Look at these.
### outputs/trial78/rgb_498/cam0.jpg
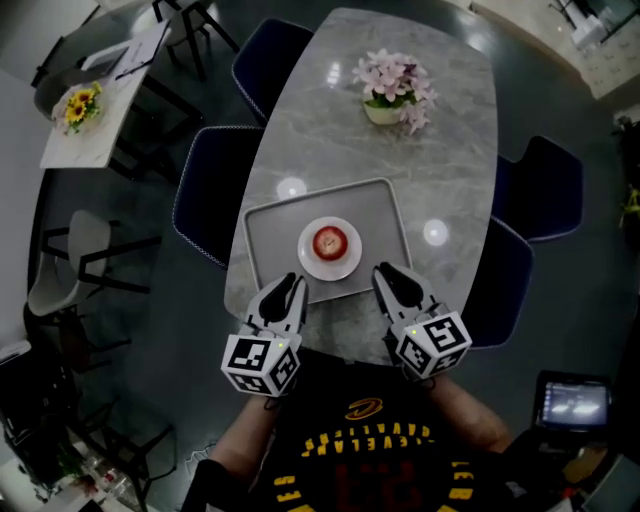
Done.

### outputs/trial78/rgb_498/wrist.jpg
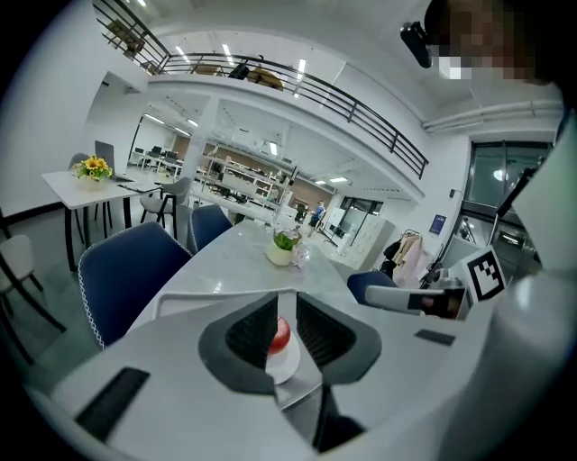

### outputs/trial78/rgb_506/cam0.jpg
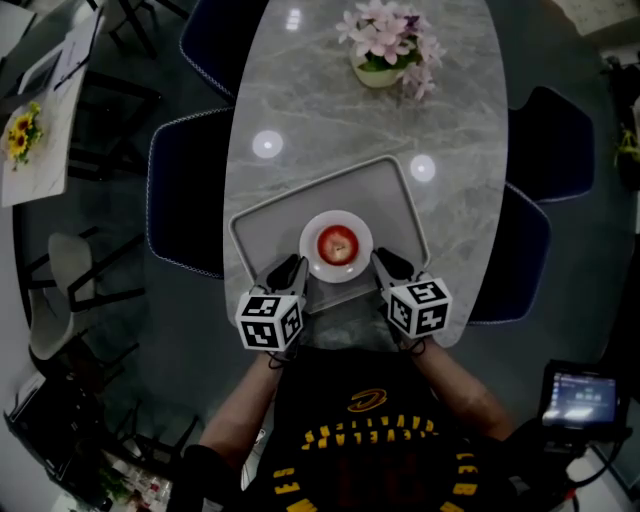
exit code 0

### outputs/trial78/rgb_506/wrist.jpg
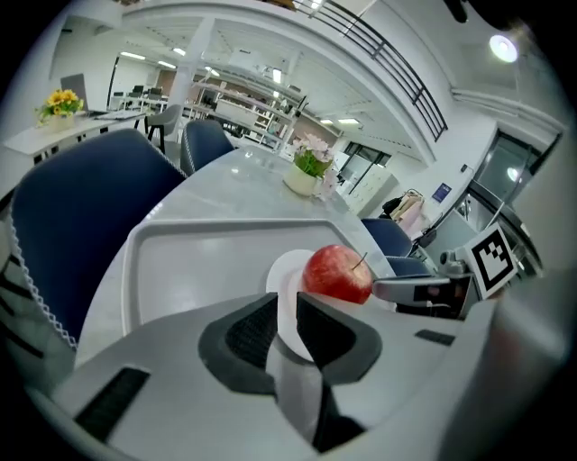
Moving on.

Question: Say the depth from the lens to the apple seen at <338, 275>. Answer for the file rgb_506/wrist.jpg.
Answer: 0.12m.

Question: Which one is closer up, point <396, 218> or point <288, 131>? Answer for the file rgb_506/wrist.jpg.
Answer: Point <288, 131>.

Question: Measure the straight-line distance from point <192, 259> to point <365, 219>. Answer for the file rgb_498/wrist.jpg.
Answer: 4.71m.

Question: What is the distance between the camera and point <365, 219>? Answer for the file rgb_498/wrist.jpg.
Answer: 4.10m.

